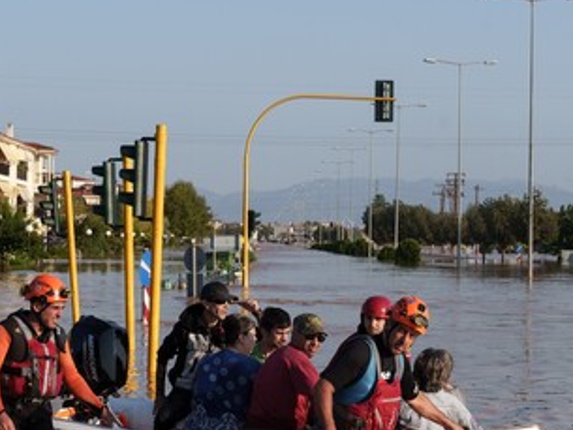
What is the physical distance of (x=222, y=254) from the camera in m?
57.3

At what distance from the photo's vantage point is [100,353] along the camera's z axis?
12.0m

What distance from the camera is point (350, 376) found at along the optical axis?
30.8 feet

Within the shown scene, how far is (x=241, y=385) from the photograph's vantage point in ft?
35.6

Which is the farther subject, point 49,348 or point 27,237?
point 27,237

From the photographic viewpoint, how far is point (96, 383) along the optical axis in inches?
474

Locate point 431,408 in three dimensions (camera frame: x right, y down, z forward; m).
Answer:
(0.90, 1.20, 10.80)

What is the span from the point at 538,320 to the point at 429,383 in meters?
23.5

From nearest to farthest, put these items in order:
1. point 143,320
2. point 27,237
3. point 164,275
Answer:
point 143,320 → point 164,275 → point 27,237

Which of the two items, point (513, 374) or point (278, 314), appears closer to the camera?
point (278, 314)

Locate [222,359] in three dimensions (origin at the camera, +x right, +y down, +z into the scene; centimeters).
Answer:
(-40, 90, 1089)

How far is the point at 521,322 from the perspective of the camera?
33575mm

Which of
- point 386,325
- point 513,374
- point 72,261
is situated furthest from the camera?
point 513,374

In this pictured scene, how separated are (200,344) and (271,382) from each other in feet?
4.26

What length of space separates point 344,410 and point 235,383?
4.69ft

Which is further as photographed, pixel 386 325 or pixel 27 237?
pixel 27 237

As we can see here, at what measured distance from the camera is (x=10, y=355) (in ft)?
34.4

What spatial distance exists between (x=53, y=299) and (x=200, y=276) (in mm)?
16633

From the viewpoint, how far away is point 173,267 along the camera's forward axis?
67314 millimetres

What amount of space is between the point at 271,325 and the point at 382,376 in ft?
5.35

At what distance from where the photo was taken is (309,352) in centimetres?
1032

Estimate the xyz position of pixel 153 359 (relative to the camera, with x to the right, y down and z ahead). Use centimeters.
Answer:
(-119, 129, 1554)

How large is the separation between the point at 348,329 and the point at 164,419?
18.5 m
